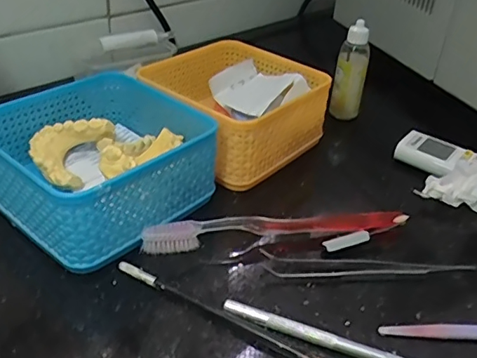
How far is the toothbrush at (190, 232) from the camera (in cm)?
35.5
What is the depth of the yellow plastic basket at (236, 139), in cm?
45.8
